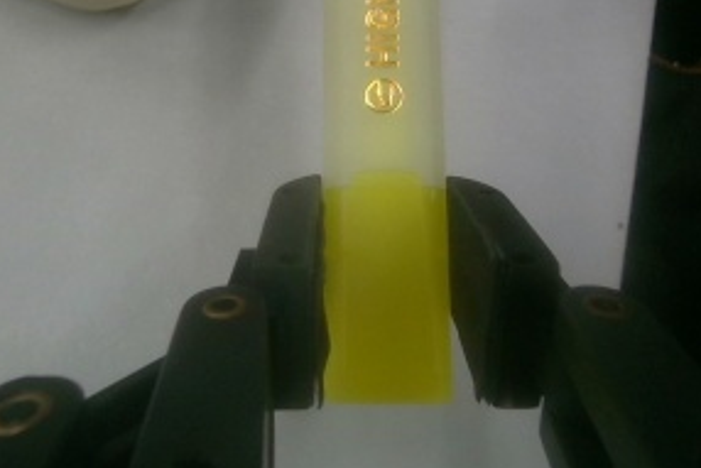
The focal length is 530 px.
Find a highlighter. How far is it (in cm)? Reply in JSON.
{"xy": [388, 366], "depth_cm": 8.0}
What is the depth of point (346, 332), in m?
0.080
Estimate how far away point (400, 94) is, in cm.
8.8
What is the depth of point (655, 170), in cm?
24.2
